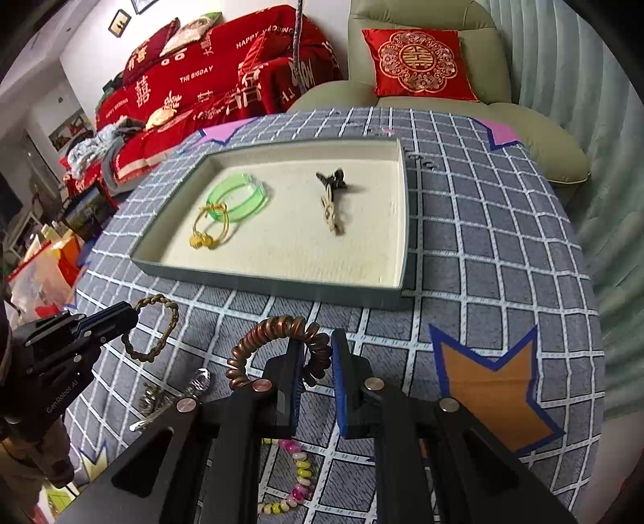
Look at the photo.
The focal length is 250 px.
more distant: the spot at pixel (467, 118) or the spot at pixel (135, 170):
the spot at pixel (135, 170)
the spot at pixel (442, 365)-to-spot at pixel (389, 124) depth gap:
193 mm
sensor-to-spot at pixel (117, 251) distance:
307 mm
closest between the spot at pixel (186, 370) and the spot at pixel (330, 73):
the spot at pixel (186, 370)
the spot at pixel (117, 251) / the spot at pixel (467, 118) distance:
665 mm
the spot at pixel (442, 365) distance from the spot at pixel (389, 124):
369 mm
